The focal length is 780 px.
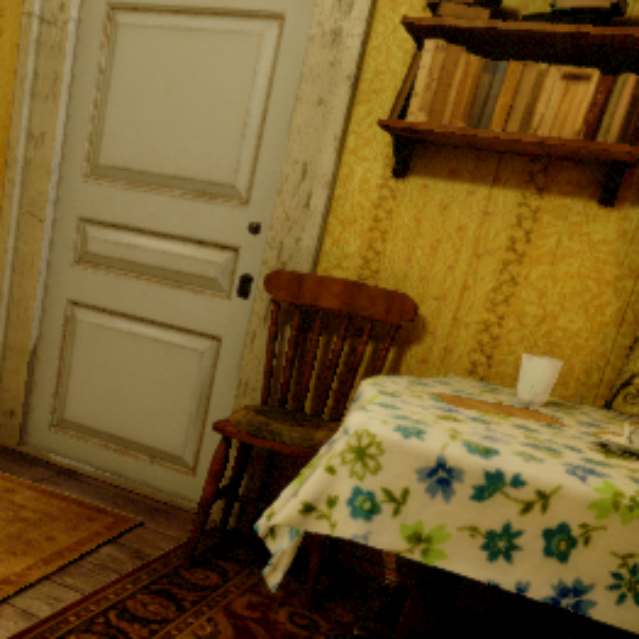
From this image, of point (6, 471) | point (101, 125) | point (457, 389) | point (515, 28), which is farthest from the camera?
point (101, 125)

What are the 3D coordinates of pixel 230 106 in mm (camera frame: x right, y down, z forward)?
(-382, -821, 3355)

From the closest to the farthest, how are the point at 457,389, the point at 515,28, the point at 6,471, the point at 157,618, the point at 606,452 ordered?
1. the point at 606,452
2. the point at 157,618
3. the point at 457,389
4. the point at 515,28
5. the point at 6,471

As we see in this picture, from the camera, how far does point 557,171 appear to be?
294 cm

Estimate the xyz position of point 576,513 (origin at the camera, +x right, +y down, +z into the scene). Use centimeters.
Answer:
(47, 37, 153)

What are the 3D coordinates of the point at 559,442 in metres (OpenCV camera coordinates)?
(0.53, 0.29, 1.87)

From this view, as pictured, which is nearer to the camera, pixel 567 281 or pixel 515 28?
pixel 515 28

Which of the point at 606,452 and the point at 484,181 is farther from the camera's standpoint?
the point at 484,181

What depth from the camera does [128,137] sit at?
3.50 meters

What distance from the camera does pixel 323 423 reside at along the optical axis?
288 centimetres

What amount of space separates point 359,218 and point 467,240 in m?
0.40

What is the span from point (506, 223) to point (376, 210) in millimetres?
454

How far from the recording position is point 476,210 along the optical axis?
3.02 m

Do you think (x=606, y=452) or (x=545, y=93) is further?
(x=545, y=93)

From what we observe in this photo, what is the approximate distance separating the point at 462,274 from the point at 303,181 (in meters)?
0.70

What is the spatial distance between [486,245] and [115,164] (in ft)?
5.27

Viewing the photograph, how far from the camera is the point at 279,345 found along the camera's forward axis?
317cm

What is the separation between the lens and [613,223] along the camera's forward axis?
289cm

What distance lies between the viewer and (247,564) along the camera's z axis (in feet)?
9.49

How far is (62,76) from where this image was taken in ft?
11.6

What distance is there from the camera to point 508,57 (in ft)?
9.83

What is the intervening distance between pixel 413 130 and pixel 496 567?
168 centimetres

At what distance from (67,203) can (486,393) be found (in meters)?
2.12
